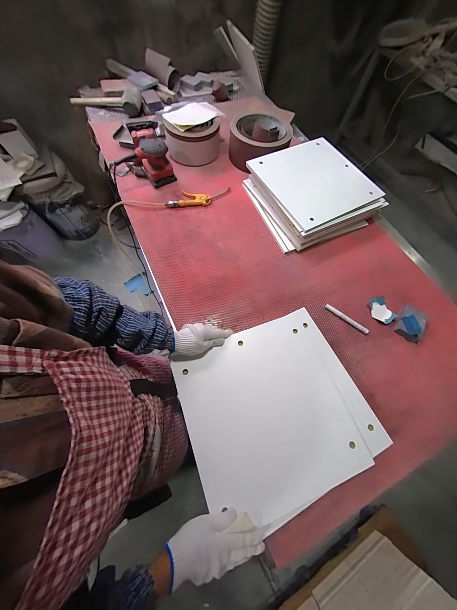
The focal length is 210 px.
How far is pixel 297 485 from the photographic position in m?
0.459

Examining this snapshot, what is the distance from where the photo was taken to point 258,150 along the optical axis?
83.3 cm

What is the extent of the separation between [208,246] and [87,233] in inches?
52.26

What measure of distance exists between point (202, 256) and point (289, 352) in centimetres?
43.0

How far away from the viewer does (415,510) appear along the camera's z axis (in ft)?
3.259

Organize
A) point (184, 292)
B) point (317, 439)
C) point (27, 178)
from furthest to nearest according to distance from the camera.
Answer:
point (27, 178), point (184, 292), point (317, 439)

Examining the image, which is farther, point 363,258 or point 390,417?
point 363,258

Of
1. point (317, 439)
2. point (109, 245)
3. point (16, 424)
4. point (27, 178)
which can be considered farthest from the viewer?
point (109, 245)

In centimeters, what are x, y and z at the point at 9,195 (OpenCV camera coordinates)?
(-121.4, -60.9, 114.6)

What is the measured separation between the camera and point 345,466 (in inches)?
18.07

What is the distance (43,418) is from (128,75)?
1.703 m

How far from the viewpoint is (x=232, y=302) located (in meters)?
0.665

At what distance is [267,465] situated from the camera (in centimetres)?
50.1

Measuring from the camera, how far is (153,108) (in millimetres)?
1063

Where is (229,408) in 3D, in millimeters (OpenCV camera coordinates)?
(2, 296, 588)

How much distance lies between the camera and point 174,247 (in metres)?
0.739

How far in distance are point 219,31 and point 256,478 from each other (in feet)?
8.276

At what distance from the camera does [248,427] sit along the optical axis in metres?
0.560

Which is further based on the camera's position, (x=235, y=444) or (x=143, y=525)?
(x=143, y=525)

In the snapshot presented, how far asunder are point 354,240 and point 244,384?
2.242 feet

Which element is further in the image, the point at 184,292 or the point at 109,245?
the point at 109,245

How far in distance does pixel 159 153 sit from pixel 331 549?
179.5 cm

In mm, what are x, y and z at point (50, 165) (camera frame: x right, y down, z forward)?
(-1026, -802, 1189)
